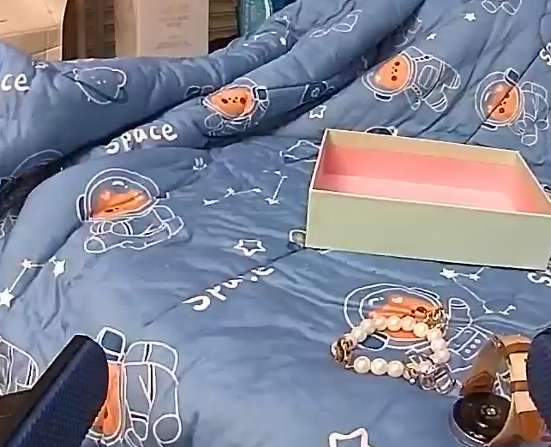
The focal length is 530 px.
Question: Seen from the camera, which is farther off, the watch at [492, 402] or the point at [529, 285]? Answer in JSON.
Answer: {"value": "point at [529, 285]"}

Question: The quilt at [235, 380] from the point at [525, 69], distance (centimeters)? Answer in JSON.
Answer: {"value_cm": 53.6}

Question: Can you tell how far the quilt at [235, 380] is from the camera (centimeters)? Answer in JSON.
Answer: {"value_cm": 27.0}

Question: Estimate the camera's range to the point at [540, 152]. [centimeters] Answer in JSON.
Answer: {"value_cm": 58.6}

